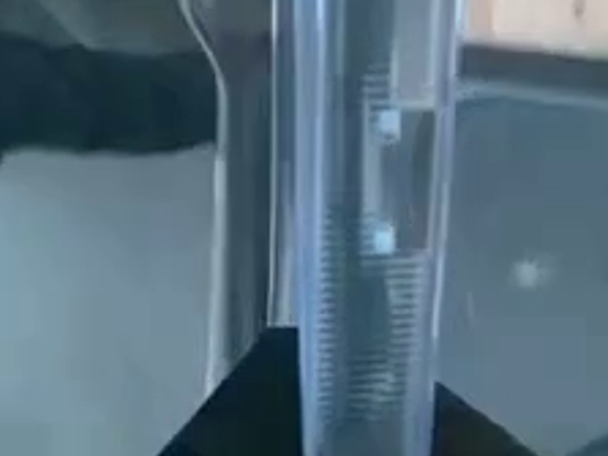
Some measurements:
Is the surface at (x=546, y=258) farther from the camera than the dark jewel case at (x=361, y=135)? yes
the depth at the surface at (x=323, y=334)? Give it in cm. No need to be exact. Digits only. 7
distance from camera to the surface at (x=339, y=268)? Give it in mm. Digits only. 69
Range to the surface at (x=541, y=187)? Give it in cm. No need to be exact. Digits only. 30
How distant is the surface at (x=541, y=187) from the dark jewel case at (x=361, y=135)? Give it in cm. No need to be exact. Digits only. 25
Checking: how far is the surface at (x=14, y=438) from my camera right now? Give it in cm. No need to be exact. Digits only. 178
